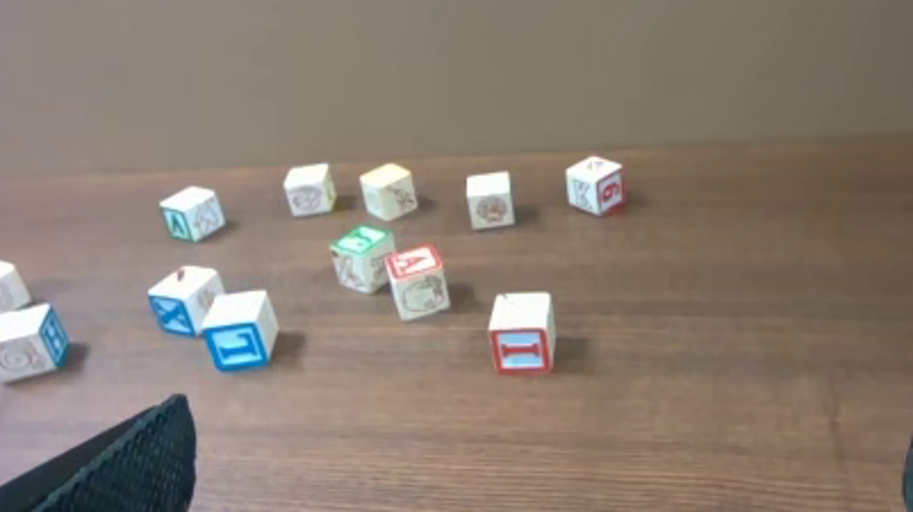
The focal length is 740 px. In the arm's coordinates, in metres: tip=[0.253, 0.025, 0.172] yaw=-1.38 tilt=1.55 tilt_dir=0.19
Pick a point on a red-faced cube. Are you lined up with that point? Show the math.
Red-faced cube: pixel (417, 278)
Spot straight below the gripper: below the image
Gap right in the image ≈ -0.096 m
Gap up in the image ≈ 0.290 m
Image right, in the arm's axes = (cos(yaw), sin(yaw)) = (cos(-1.38), sin(-1.38)) = (0.190, -0.982)
Image up, in the arm's axes = (-sin(yaw), cos(yaw)) = (0.982, 0.190)
Move = gap right × image right + gap up × image up = -0.096 × (0.190, -0.982) + 0.290 × (0.982, 0.190) = (0.267, 0.149) m
Target = tip + move = (0.253, 0.025) + (0.267, 0.149) = (0.520, 0.174) m
Length of the move = √(0.267² + 0.149²) = 0.306 m
Lined up (within 0.02 m)? 0.306 ≥ 0.02, so no
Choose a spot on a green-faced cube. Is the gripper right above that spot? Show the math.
Green-faced cube: pixel (360, 258)
Spot straight below the gripper: below the image
Gap right in the image ≈ -0.137 m
Gap up in the image ≈ 0.319 m
Image right, in the arm's axes = (cos(yaw), sin(yaw)) = (cos(-1.38), sin(-1.38)) = (0.190, -0.982)
Image up, in the arm's axes = (-sin(yaw), cos(yaw)) = (0.982, 0.190)
Move = gap right × image right + gap up × image up = -0.137 × (0.190, -0.982) + 0.319 × (0.982, 0.190) = (0.287, 0.195) m
Target = tip + move = (0.253, 0.025) + (0.287, 0.195) = (0.540, 0.220) m
Length of the move = √(0.287² + 0.195²) = 0.347 m
Lined up (within 0.02 m)? 0.347 ≥ 0.02, so no
